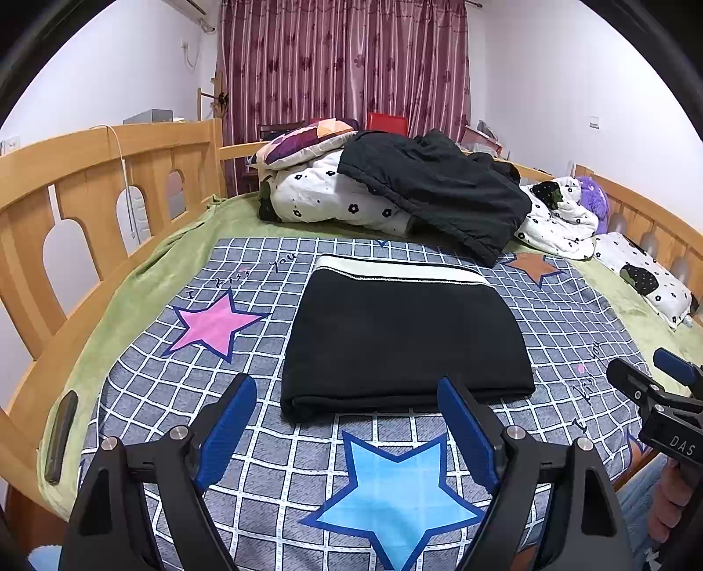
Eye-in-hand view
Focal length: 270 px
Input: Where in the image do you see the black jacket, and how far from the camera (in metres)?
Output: [435, 193], 0.591 m
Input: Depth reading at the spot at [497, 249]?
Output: 0.591 m
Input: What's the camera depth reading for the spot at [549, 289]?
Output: 0.543 m
